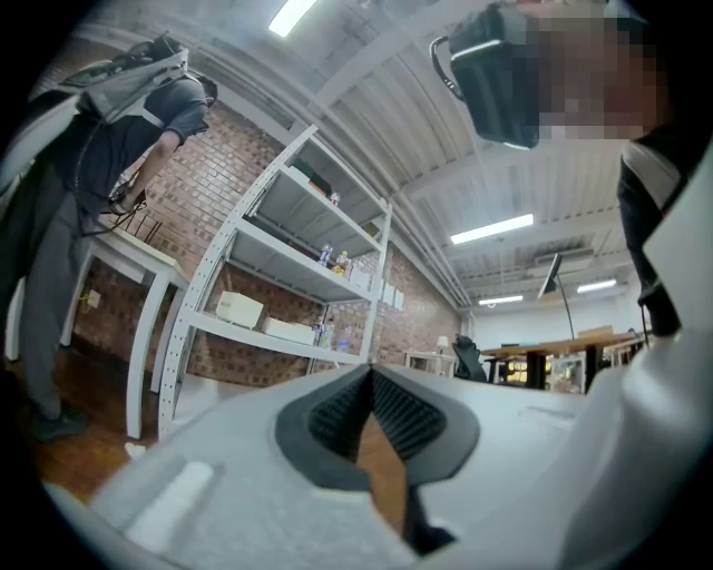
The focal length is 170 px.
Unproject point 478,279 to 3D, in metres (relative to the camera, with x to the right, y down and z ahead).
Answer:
(3.264, -0.095, 4.027)

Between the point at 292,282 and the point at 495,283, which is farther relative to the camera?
the point at 495,283

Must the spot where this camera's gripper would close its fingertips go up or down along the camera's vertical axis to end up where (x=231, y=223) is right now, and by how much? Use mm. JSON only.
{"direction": "up", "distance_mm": 297}

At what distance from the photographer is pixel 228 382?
86.0 cm

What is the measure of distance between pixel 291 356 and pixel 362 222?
1.393 meters

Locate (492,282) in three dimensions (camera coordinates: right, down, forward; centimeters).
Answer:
(358.8, -3.4, 380.5)

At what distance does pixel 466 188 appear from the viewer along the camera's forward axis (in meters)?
2.086

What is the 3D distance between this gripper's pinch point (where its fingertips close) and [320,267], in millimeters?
769

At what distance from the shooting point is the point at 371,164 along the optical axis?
1.945 m

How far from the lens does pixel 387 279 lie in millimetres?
2411

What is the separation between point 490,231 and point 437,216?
39.70 inches

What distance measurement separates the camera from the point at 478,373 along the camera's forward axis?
57.07 inches

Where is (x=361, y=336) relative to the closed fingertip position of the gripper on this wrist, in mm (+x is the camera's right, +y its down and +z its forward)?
(23, 545, 1720)

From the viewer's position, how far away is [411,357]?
2.430m

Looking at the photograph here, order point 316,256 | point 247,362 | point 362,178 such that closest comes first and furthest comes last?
point 247,362
point 316,256
point 362,178

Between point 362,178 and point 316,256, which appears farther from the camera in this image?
point 362,178

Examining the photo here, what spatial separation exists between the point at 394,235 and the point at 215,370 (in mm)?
2897

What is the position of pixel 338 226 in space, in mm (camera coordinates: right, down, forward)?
(-146, -405, 1153)

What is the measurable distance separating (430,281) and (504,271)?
6.738 feet

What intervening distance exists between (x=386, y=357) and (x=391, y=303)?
76.3 centimetres

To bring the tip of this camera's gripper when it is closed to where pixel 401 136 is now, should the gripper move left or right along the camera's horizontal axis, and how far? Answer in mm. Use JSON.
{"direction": "right", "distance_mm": 531}

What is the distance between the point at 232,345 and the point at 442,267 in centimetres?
369.5

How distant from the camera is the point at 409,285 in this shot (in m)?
2.866

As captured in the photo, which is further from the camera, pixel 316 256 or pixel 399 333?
pixel 399 333

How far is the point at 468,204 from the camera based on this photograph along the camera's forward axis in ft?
7.601

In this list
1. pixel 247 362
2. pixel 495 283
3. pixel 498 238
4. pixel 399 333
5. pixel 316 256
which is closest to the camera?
pixel 247 362

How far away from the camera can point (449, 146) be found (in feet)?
5.374
